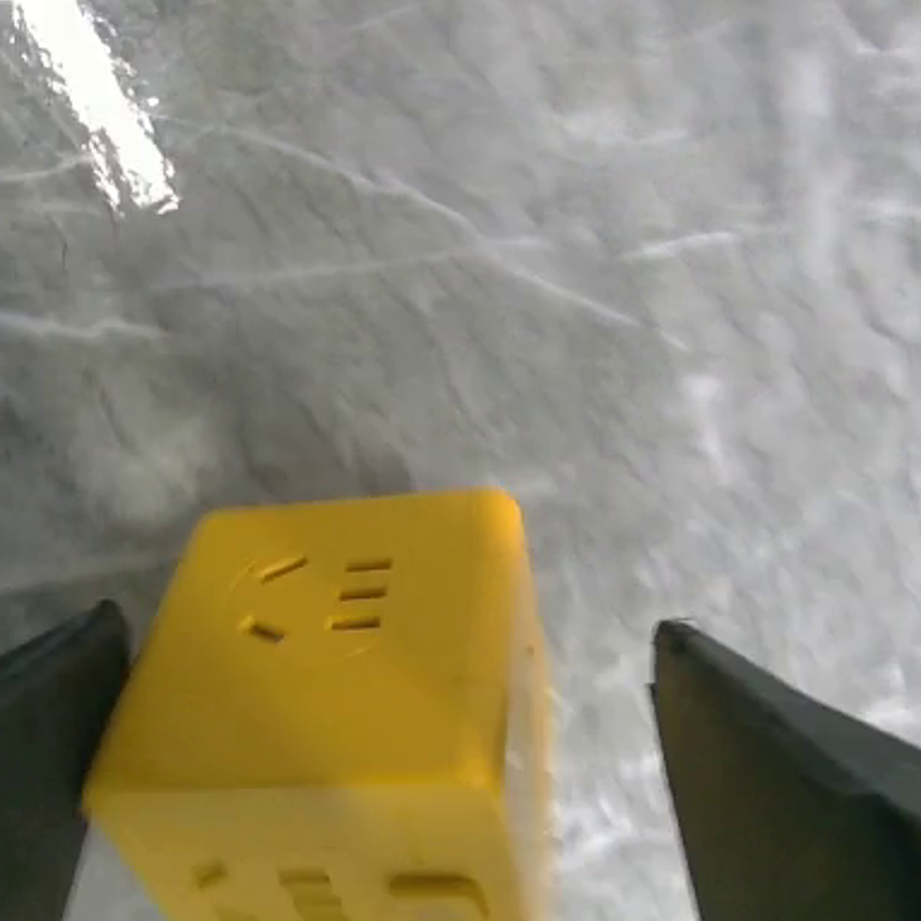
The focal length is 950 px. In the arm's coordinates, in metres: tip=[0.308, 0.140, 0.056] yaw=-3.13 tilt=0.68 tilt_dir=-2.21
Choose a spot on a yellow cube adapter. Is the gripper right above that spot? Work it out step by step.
Yellow cube adapter: at (318, 782)
Spot straight below the gripper: (387, 637)
Error right in the image ~ -0.022 m
Error up in the image ~ -0.002 m
Image right, in the arm's axes = (cos(yaw), sin(yaw)) = (cos(-3.13), sin(-3.13)) = (-1.000, -0.012)
Image up, in the arm's axes = (-sin(yaw), cos(yaw)) = (0.012, -1.000)
Move = error right * image right + error up * image up = -0.022 * (-1.000, -0.012) + (-0.002) * (0.012, -1.000) = (0.022, 0.002) m
Goal = tip + move = (0.308, 0.140) + (0.022, 0.002) = (0.330, 0.142) m
Distance to move = sqrt(0.022**2 + 0.002**2) = 0.022 m
Lined up (within 0.02 m)? 0.022 >= 0.02, so no
